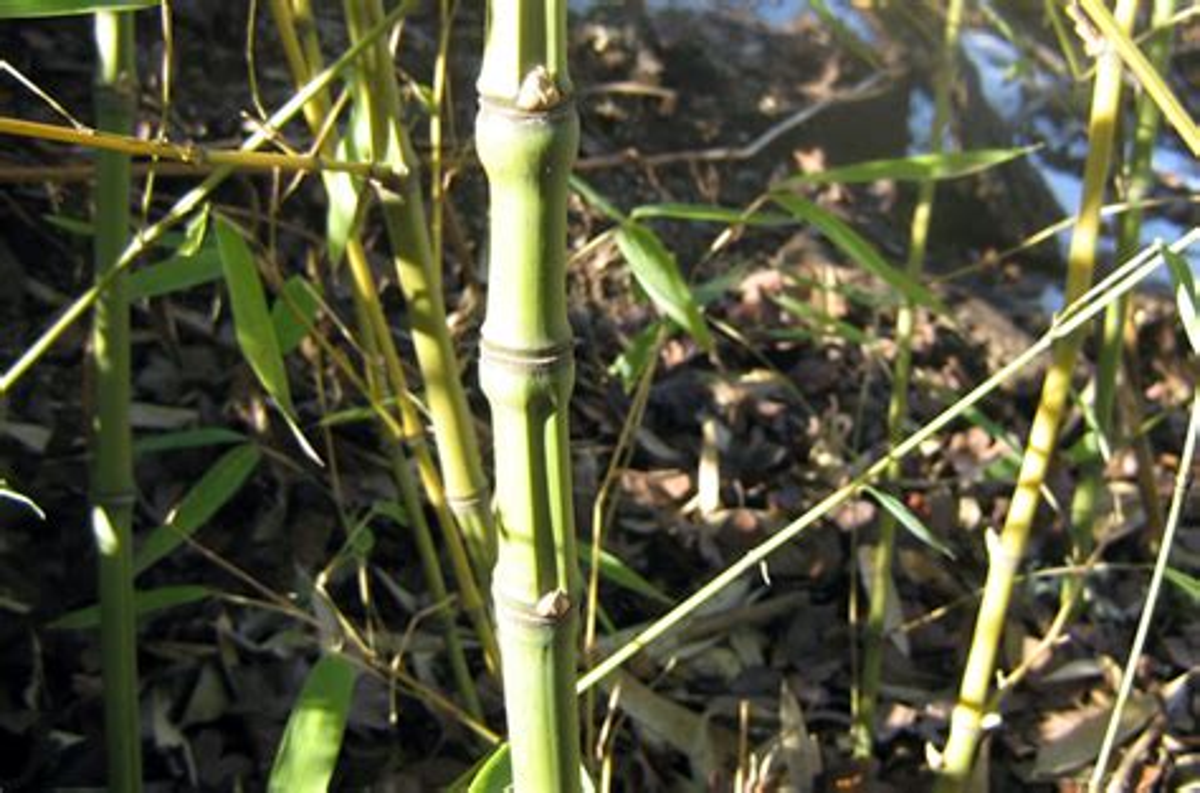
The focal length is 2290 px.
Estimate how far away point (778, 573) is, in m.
1.283
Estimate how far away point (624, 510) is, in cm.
128.2
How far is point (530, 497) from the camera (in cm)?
71.3
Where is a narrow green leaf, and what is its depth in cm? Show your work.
Pixel: (912, 168)
Edge pixels: (786, 181), (1036, 148)
Size in pixels = sqrt((1036 - 786)**2 + (181 - 148)**2) = 252 px
Actual size ~ 10.5 cm
Distance from the camera = focal length * actual size / size in pixels = 2290 * 10.5 / 252 = 95.4 cm
